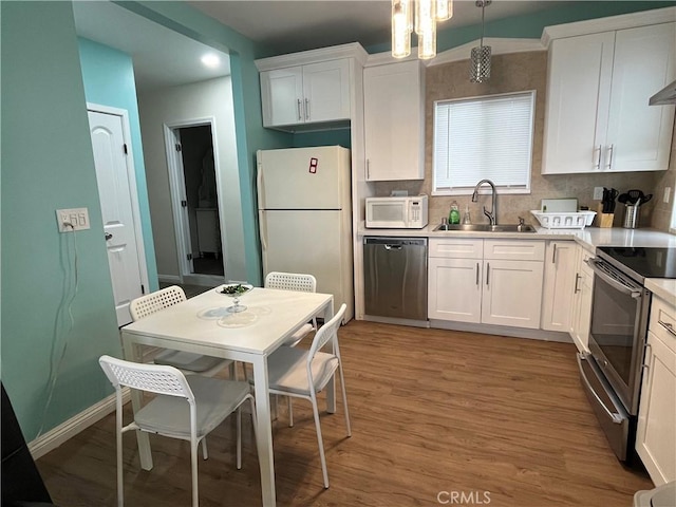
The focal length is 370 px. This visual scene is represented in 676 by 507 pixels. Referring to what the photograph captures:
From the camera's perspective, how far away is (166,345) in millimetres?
1595

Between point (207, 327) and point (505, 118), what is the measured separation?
319 centimetres

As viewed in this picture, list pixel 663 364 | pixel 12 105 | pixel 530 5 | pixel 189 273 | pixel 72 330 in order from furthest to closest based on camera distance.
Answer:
1. pixel 189 273
2. pixel 530 5
3. pixel 72 330
4. pixel 12 105
5. pixel 663 364

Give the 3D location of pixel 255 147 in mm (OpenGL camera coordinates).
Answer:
(-807, 1033, -3582)

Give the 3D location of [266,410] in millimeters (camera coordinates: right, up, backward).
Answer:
(-281, -619, -1452)

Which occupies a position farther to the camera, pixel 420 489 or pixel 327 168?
pixel 327 168

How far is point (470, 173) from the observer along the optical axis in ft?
11.8

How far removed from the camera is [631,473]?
1.71m

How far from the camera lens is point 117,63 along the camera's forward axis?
3457 mm

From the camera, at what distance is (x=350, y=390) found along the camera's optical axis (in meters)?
2.46

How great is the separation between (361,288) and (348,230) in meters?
0.59

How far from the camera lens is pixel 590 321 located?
232 centimetres

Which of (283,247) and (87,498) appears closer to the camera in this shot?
(87,498)

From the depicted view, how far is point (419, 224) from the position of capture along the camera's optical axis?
11.1ft

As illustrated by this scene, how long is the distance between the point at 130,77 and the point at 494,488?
435 centimetres

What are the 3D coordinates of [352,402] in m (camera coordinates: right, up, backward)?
(0.09, -0.94, -2.32)

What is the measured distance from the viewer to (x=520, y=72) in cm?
328

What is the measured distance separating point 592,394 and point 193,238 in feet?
19.1

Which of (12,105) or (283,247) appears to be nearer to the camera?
(12,105)

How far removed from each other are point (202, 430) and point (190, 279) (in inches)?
166

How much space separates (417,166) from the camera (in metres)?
3.46

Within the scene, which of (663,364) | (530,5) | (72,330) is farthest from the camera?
(530,5)

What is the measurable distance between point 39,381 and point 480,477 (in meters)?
2.28
